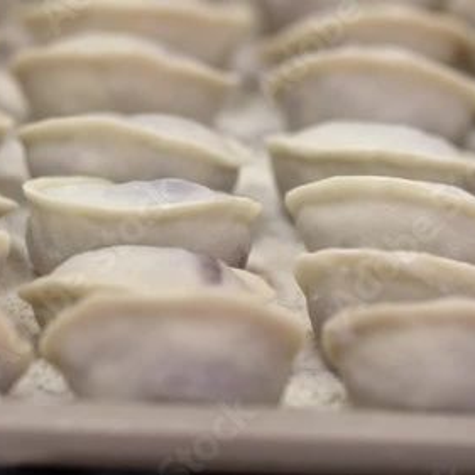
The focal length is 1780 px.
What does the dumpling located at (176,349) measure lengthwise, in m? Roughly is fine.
0.07 m
